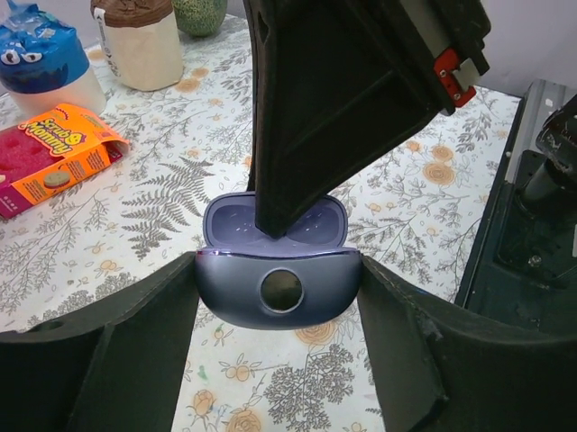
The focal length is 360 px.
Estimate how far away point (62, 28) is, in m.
0.455
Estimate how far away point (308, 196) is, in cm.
14.4
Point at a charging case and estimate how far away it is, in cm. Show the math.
Position in the image: (293, 281)
Edges: (195, 258), (361, 266)
Size in pixels = √((361 - 195)² + (266 - 258)²) = 166 px
Actual size ≈ 6.2 cm
Distance from the camera = focal length × actual size / size in pixels = 360 × 6.2 / 166 = 13.4 cm
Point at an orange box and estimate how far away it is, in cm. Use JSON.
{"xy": [83, 146], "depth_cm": 42.2}
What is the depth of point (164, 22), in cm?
50.3
